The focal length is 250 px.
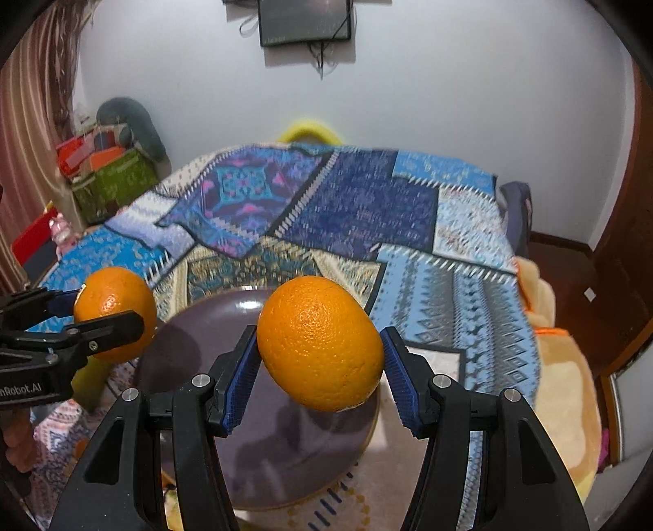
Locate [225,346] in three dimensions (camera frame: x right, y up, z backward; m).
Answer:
(-0.081, -0.066, -0.202)

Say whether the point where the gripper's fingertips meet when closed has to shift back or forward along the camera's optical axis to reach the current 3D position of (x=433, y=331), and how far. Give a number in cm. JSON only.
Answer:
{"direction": "forward", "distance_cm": 8.0}

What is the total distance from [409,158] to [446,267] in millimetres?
236

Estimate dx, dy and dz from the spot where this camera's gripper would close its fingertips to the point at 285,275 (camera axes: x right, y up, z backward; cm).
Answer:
(-3.8, 3.1, -15.4)

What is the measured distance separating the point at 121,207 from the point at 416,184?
1436mm

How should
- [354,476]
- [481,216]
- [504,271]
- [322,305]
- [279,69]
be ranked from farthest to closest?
1. [279,69]
2. [481,216]
3. [504,271]
4. [354,476]
5. [322,305]

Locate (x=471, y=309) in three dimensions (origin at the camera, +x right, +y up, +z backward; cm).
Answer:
(15.6, -3.9, -22.3)

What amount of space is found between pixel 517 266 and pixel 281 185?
1.252 ft

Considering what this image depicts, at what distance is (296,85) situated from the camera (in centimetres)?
91.9

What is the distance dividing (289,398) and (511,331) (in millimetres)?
213

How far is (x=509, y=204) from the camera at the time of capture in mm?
919

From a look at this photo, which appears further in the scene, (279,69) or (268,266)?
(279,69)

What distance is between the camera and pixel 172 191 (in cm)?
39.9

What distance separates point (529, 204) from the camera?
0.884m

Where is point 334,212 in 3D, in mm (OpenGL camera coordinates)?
(23, 85, -360)

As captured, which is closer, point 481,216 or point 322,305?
point 322,305

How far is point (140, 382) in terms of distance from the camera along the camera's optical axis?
0.498 ft

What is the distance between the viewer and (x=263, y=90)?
0.947 meters

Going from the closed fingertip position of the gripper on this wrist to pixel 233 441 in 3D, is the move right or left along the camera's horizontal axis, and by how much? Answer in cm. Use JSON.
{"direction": "left", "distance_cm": 6.1}

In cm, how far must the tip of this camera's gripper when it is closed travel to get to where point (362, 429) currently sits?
7.3

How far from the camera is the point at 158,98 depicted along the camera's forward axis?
965 millimetres

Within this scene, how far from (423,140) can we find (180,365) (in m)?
1.229

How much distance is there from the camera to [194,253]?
304 mm

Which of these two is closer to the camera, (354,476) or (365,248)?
(354,476)

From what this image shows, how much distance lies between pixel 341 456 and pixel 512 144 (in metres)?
1.419

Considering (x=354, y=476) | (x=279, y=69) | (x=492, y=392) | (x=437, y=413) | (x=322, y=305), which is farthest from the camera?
(x=279, y=69)

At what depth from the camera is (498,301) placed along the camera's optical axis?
0.747ft
